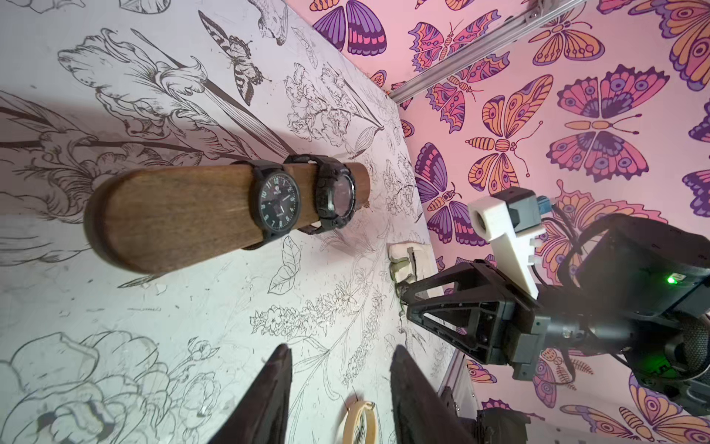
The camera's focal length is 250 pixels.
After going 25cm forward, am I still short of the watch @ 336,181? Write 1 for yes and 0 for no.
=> 0
